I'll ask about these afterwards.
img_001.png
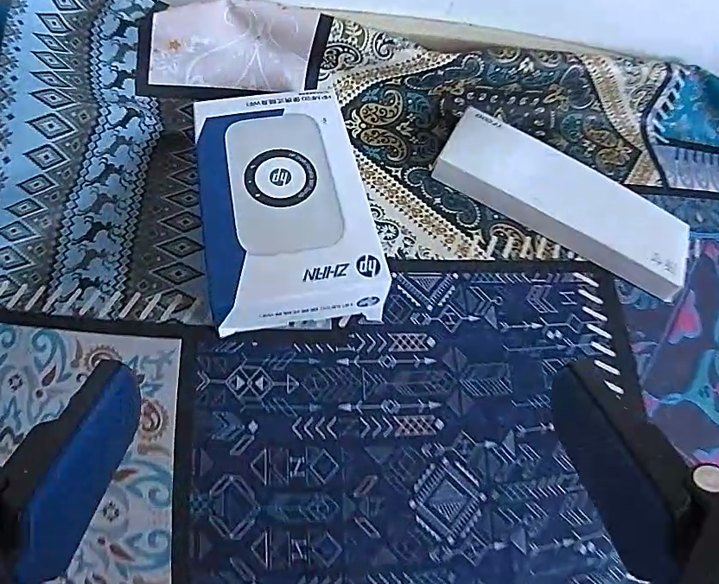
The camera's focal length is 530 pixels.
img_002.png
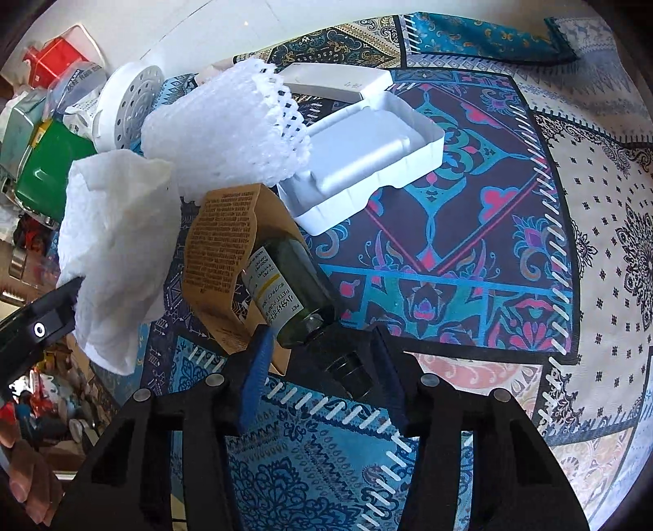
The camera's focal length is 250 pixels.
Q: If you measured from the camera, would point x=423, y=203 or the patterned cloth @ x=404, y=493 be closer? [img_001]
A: the patterned cloth @ x=404, y=493
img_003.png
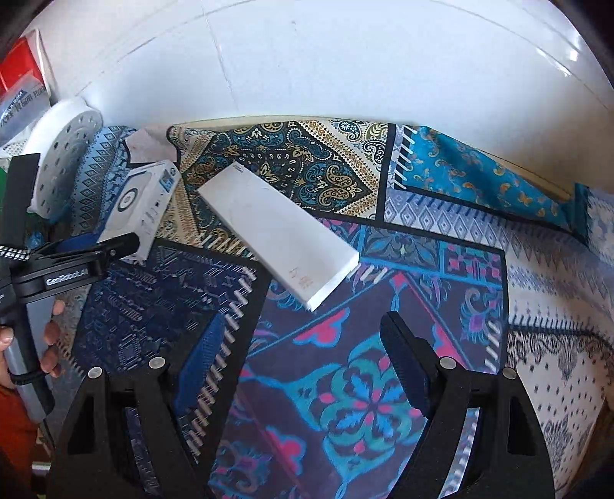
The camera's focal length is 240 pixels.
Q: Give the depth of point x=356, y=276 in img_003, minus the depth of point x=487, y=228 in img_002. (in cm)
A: 3.6 cm
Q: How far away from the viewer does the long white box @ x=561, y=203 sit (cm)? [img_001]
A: 26.8 cm
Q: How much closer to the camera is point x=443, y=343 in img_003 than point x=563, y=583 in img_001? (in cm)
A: 6.7 cm
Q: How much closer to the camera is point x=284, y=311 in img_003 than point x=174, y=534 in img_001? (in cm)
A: 3.2 cm
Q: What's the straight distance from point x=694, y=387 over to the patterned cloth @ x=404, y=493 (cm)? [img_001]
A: 17.1 cm
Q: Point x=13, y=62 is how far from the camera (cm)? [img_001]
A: 18.8 cm
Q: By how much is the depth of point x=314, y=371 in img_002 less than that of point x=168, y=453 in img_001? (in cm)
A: 6.5 cm
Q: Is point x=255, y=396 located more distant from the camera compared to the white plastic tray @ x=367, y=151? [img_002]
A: no
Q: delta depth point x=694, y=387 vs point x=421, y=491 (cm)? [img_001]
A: 3.8 cm
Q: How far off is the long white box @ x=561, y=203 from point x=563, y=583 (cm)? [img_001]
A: 19.1 cm
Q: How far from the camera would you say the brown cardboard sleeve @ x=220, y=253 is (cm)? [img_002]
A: 10.4 cm
